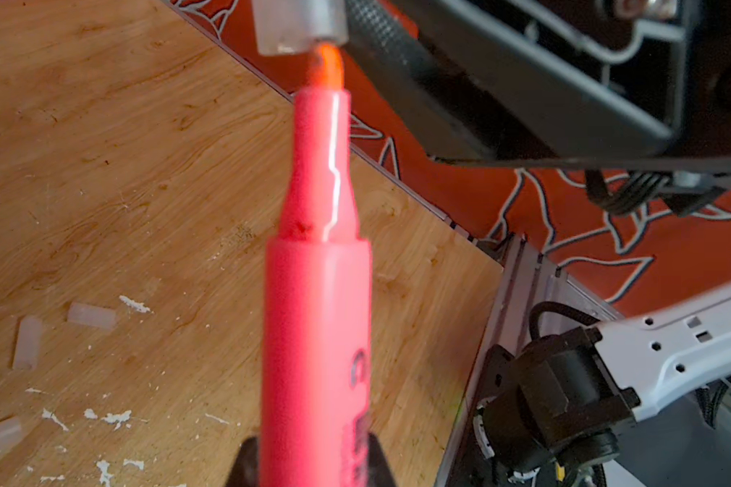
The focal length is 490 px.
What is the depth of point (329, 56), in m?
0.077
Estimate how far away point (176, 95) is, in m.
0.634
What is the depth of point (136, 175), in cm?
52.3
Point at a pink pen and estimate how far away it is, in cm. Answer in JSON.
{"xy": [313, 440], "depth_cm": 6.1}
